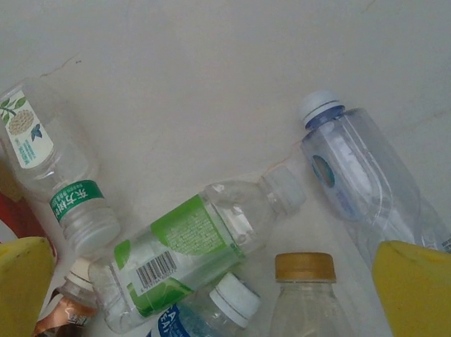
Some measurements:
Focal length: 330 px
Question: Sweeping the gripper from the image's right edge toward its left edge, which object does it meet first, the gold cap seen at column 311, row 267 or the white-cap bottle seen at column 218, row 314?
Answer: the gold cap

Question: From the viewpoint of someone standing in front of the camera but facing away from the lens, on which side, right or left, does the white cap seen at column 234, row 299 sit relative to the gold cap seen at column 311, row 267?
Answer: left

